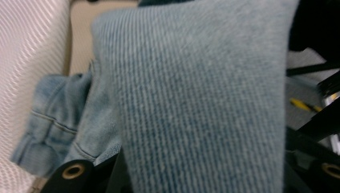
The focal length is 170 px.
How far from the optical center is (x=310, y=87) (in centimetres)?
94.3

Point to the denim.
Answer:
(192,100)

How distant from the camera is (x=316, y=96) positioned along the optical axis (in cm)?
92.5
